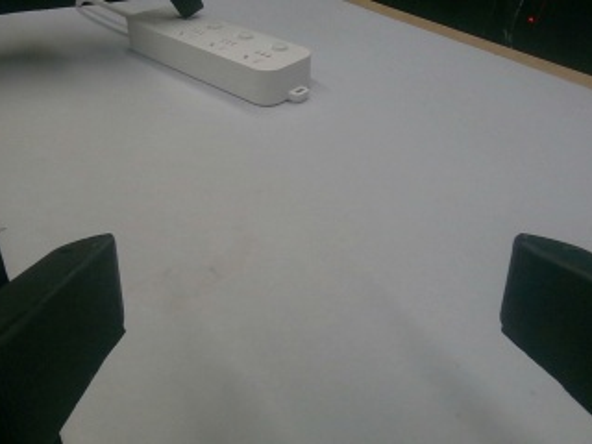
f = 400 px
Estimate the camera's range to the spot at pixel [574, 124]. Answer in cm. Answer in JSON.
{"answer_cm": 36.2}

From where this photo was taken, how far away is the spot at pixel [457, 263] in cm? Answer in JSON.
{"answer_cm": 22.4}

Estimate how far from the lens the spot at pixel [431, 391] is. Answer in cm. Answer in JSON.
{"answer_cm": 16.9}

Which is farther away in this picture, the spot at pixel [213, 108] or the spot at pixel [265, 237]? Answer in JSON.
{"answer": "spot at pixel [213, 108]"}

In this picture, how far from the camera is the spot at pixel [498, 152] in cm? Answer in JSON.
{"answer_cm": 31.6}

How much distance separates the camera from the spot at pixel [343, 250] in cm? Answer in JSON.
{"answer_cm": 22.4}

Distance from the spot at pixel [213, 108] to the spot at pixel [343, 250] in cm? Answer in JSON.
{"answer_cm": 18.0}

